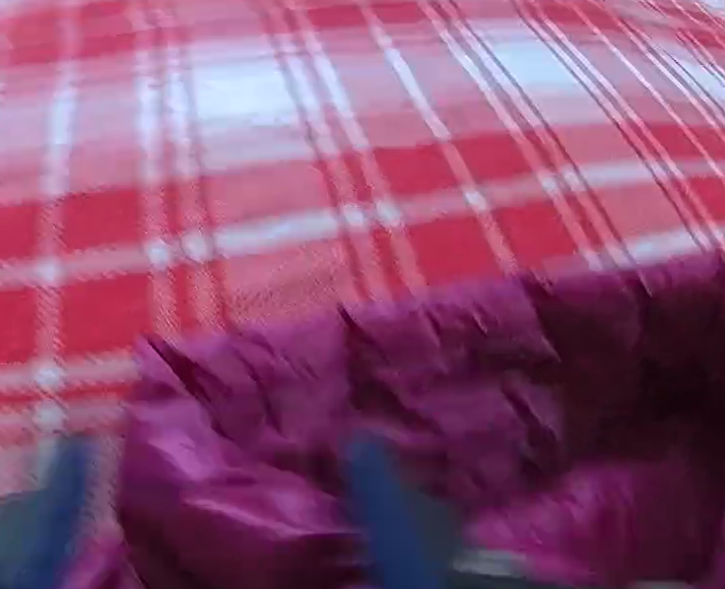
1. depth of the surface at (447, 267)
around 21.9 cm
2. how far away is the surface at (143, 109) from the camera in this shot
around 24.8 cm
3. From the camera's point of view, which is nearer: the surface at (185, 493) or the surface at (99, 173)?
the surface at (185, 493)
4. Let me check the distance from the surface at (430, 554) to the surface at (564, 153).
around 23.3 cm
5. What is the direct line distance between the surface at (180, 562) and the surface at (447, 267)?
around 14.7 cm
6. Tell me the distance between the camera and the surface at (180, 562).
around 10.0 cm
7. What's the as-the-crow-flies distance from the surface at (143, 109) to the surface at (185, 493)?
around 20.2 cm
